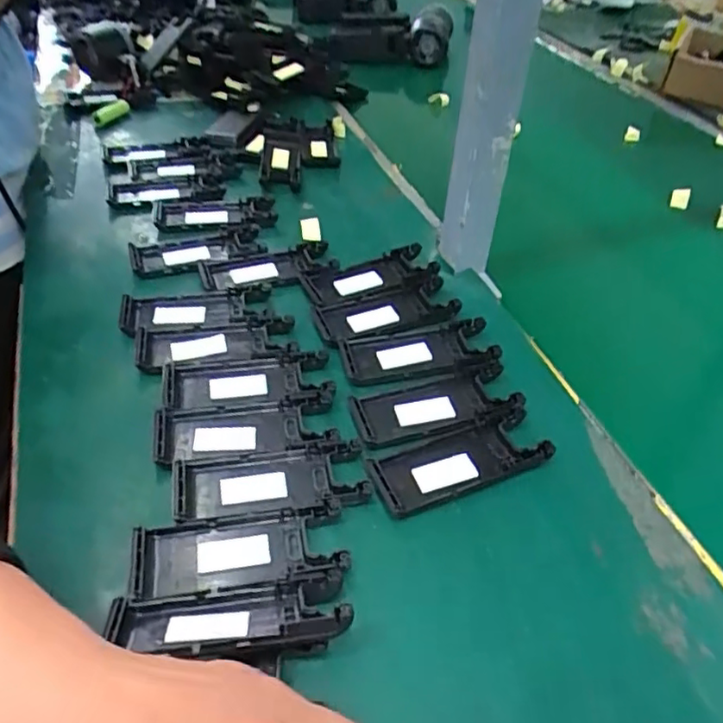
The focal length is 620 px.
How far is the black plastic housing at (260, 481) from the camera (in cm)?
33.9
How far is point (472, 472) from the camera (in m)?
0.35
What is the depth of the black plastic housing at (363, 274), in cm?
47.3
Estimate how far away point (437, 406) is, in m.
0.38
